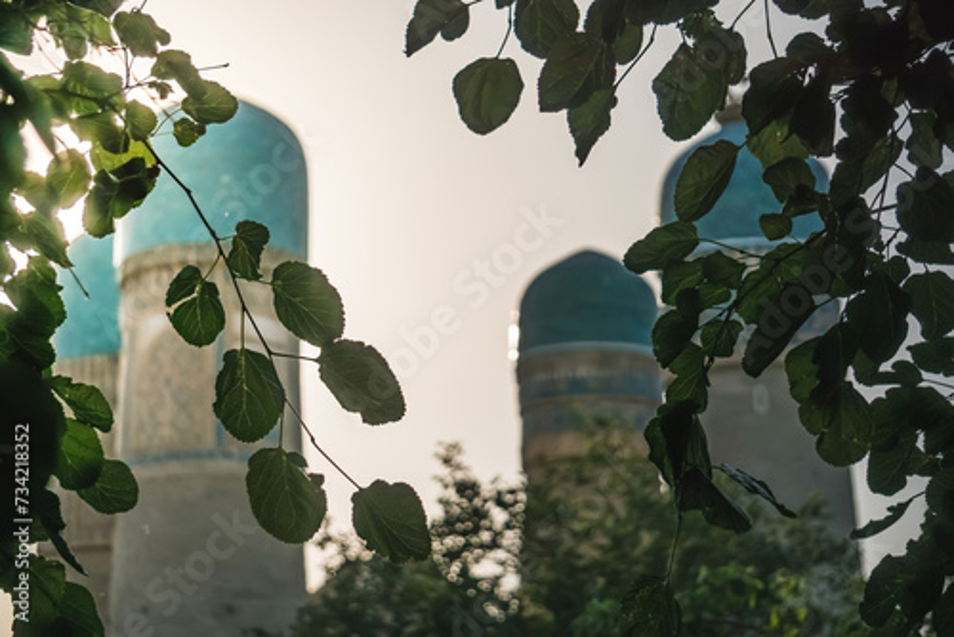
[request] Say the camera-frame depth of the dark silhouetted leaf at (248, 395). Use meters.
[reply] 1.495 meters.
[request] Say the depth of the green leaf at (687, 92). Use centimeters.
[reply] 163.4 centimeters.
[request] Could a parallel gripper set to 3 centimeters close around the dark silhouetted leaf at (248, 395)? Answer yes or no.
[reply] No.
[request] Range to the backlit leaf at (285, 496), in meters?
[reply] 1.463 meters.
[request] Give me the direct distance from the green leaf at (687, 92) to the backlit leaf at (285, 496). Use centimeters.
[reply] 47.1 centimeters.
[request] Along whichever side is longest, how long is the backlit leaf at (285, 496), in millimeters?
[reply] 73 millimeters.
